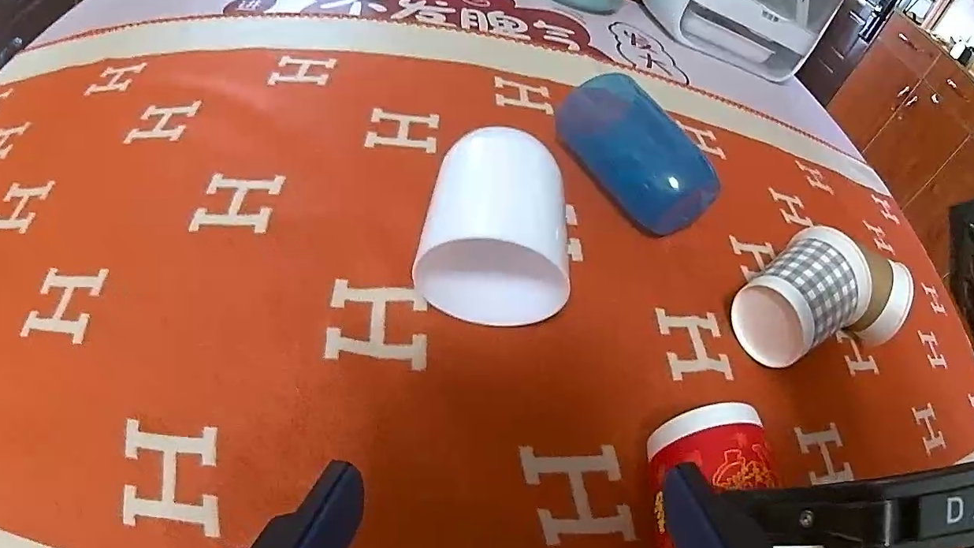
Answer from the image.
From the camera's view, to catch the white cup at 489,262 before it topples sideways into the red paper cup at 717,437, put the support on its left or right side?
Right.
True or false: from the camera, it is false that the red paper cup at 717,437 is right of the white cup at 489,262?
False.
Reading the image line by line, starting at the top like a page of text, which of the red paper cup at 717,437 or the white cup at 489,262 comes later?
The red paper cup.
